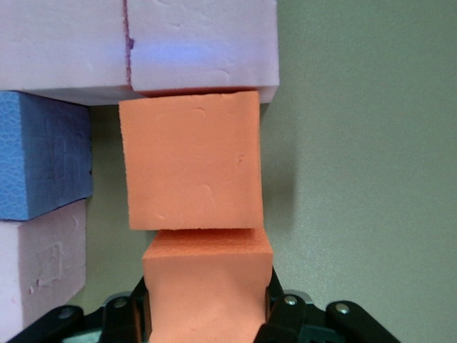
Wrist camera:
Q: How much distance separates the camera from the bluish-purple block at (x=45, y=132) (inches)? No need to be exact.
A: 5 in
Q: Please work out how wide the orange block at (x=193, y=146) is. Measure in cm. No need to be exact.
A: 6 cm
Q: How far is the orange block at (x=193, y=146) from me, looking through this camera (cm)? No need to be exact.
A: 12 cm
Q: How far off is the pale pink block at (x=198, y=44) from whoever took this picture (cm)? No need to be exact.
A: 11 cm
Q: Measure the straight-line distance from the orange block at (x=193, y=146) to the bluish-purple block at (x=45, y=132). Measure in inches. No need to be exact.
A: 3 in
